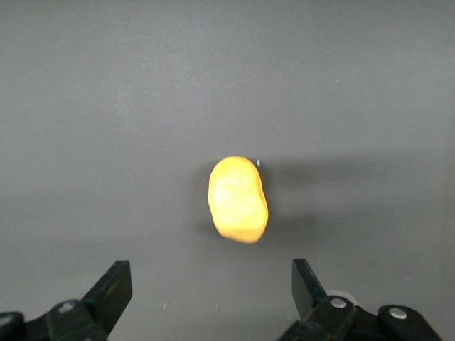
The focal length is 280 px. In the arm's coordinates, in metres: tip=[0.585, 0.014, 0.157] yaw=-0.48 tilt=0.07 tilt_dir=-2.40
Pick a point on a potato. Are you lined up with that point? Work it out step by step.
Potato: at (238, 199)
Going straight down, the gripper lands at: (222, 218)
Offset right in the image ≈ 0.016 m
Offset up in the image ≈ 0.019 m
Image right, in the arm's axes = (cos(yaw), sin(yaw)) = (cos(-0.48), sin(-0.48)) = (0.887, -0.462)
Image up, in the arm's axes = (-sin(yaw), cos(yaw)) = (0.462, 0.887)
Move = offset right · image right + offset up · image up = 0.016 · (0.887, -0.462) + 0.019 · (0.462, 0.887) = (0.023, 0.009) m
Target = tip + move = (0.585, 0.014) + (0.023, 0.009) = (0.608, 0.023) m
Length of the move = √(0.023² + 0.009²) = 0.025 m
Lined up (within 0.02 m)? 0.025 ≥ 0.02, so no
